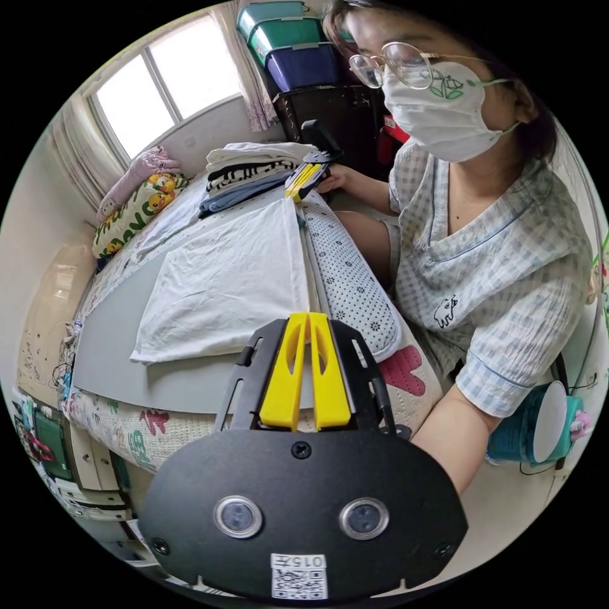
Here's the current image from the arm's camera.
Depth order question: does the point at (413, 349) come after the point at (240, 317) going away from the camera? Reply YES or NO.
NO

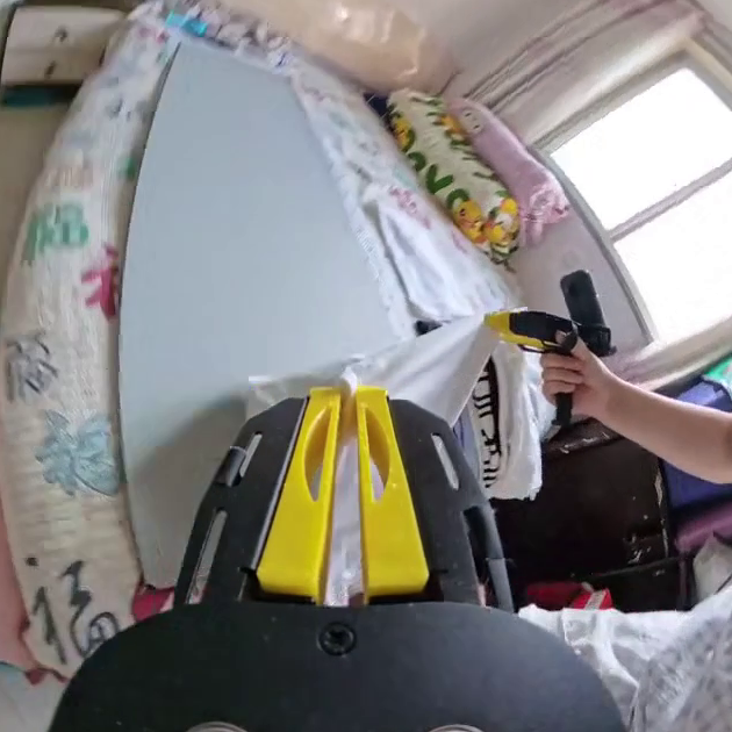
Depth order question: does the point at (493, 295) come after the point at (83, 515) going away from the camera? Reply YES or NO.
YES

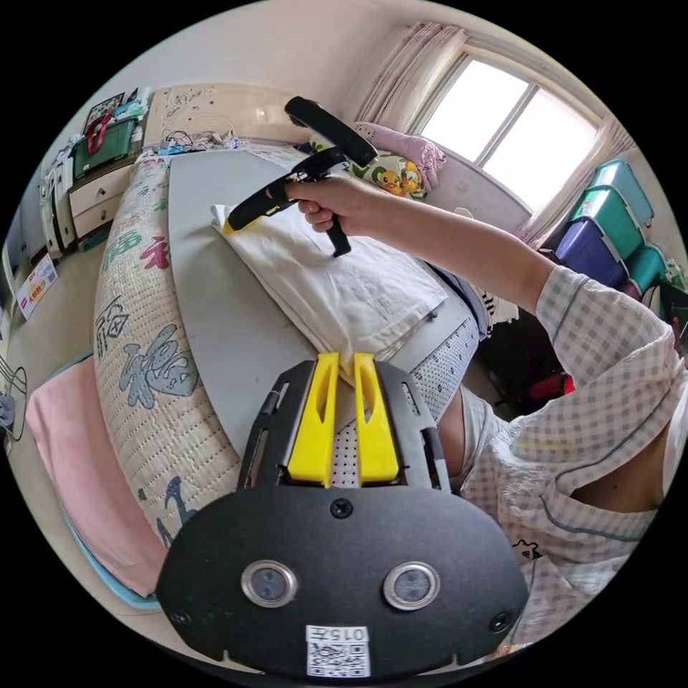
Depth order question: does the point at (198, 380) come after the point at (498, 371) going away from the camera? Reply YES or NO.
NO

